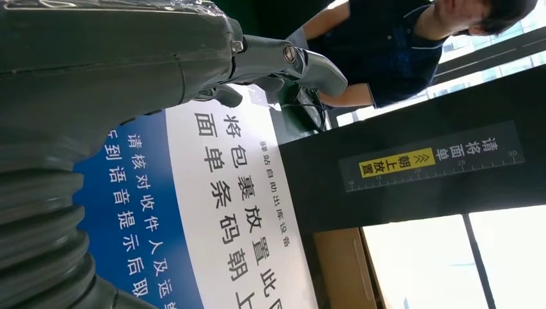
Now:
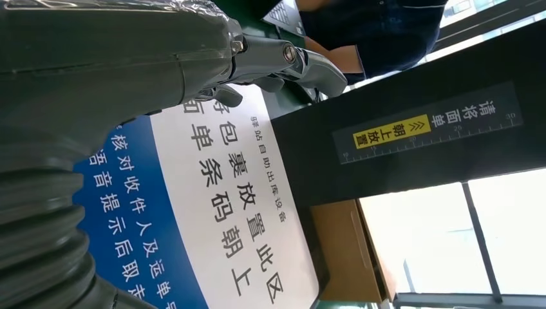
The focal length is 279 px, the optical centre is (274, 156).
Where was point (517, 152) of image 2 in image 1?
[520, 189]
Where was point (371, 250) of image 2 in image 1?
[373, 280]
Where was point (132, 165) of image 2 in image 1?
[149, 183]
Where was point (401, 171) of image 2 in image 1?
[405, 202]
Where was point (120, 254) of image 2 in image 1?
[131, 271]
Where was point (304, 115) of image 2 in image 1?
[311, 142]
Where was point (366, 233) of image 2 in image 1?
[368, 262]
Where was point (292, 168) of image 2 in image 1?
[298, 193]
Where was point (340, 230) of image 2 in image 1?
[343, 258]
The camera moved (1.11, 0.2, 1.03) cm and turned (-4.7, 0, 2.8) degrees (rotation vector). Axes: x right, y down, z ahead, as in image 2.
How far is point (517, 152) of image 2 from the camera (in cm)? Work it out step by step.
Same point in image 1: (520, 189)
Lens distortion: small
With the camera's turn undone = (520, 189) rotated by (4.7, 0, -2.8) degrees = (520, 154)
Disparity in x = 520 - 517 = 3 px, too small to triangulate
Estimated depth ~ 30.3 cm
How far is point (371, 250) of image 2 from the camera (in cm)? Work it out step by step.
Same point in image 1: (373, 280)
Lens distortion: small
With the camera's turn undone = (373, 280) rotated by (4.7, 0, -2.8) degrees = (375, 249)
Disparity in x = 375 - 371 = 4 px, too small to triangulate
Estimated depth ~ 50.0 cm
